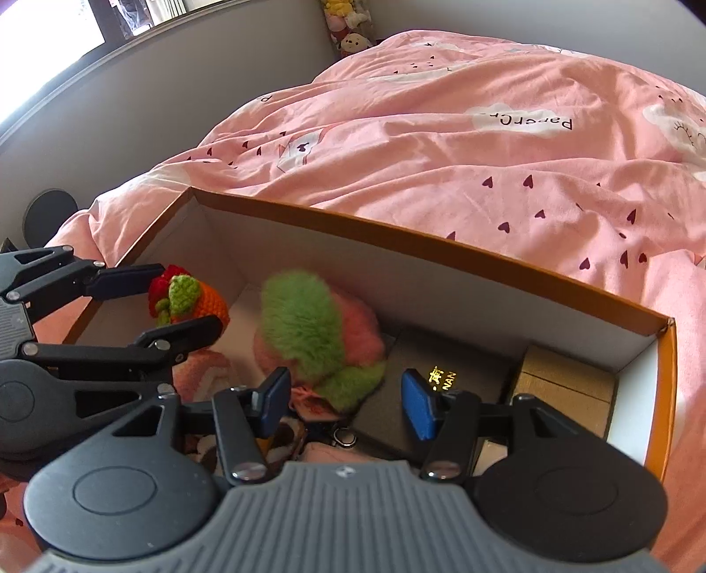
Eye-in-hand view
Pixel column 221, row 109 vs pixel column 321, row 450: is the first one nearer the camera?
No
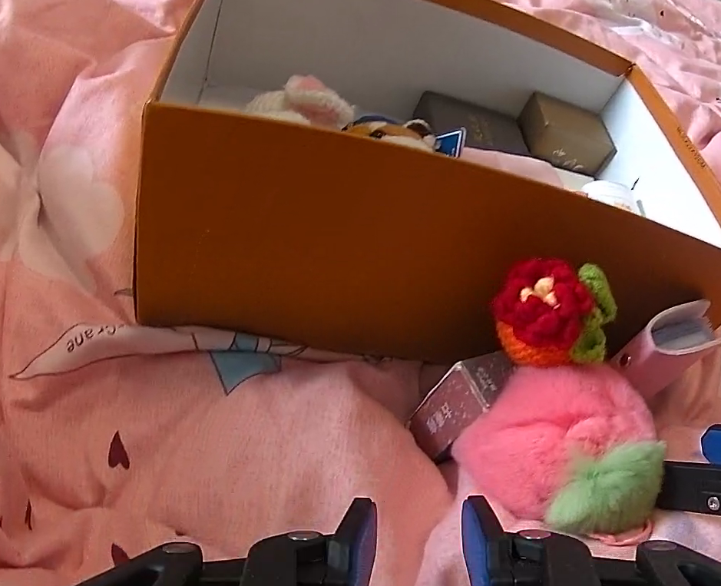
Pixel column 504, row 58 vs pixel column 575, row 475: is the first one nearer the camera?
No
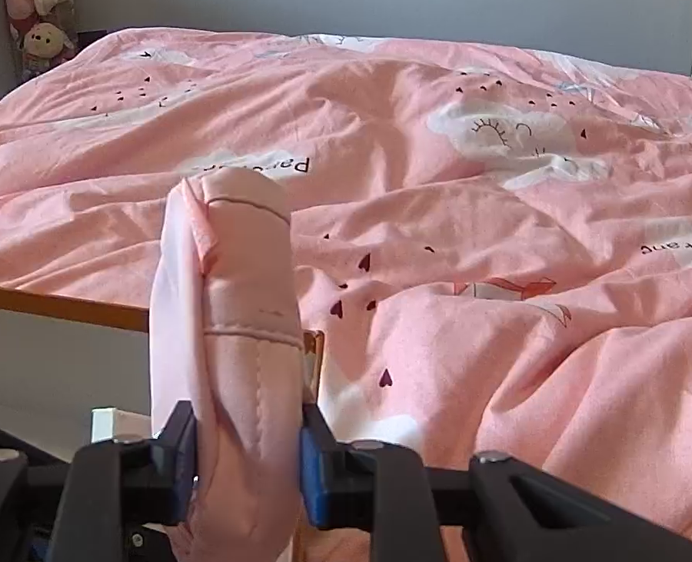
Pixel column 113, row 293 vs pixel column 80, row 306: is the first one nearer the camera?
No
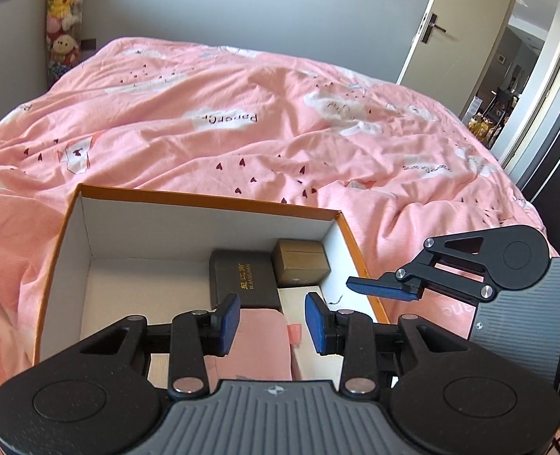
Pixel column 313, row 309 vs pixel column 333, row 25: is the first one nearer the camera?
Yes
